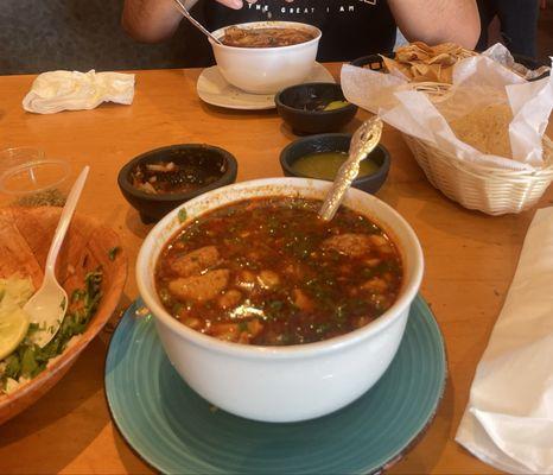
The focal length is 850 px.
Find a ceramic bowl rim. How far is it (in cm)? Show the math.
Pixel: (264, 349)
Opposite edges: (138, 278), (418, 287)
Span in pixels = √((418 - 138)² + (287 - 278)²) = 280 px
True span ≈ 16.5 cm
Distance = focal length · true span / span in pixels = 850 · 16.5 / 280 = 50.1 cm
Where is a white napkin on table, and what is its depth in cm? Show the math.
Pixel: (77, 90)
Opposite edges: (25, 96), (133, 84)
Span in pixels = √((133 - 25)² + (96 - 84)²) = 109 px
True span ≈ 13.0 cm
Distance = focal length · true span / span in pixels = 850 · 13.0 / 109 = 101.4 cm
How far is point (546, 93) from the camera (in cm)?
72.7
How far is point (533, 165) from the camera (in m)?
0.71
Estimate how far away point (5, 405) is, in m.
0.52
